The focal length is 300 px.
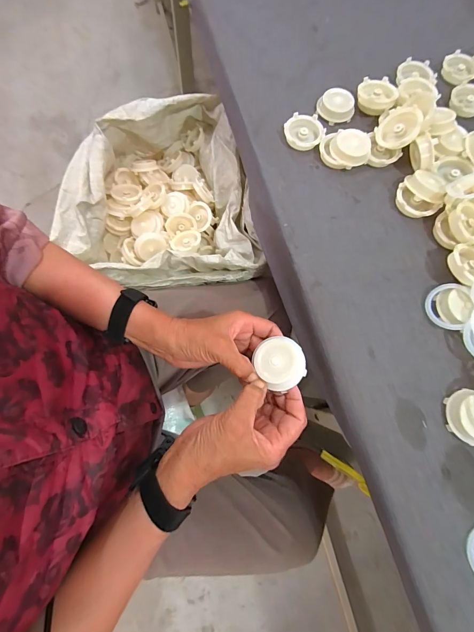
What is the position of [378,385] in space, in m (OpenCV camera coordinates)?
(0.166, 0.077, 0.368)

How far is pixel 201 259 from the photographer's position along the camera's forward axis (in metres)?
0.481

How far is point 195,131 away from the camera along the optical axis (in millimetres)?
627

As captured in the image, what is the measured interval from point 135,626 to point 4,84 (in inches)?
87.30

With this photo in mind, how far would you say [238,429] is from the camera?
0.287 metres

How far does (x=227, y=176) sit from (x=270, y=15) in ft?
0.958

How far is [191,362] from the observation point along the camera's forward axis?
34.3cm

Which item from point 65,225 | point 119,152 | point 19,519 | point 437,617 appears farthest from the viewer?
point 119,152

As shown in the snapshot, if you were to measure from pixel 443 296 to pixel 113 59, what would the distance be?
1.694 m

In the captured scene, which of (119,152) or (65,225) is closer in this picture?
(65,225)

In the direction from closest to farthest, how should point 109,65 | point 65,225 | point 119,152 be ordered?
1. point 65,225
2. point 119,152
3. point 109,65

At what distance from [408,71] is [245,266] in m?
0.420

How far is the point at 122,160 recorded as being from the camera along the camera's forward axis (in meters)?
0.623

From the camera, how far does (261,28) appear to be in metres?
0.497

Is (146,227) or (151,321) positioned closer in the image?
(151,321)

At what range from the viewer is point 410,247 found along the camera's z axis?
0.408 meters

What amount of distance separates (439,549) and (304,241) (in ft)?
1.214

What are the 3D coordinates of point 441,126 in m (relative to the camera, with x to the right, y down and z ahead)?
(0.289, -0.273, 0.409)

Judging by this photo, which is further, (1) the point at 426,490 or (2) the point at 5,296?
(1) the point at 426,490

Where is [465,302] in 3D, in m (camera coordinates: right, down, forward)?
(0.280, -0.022, 0.378)

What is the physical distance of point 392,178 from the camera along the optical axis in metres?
0.432

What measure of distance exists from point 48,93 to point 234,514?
1799 mm

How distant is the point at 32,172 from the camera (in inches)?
46.55
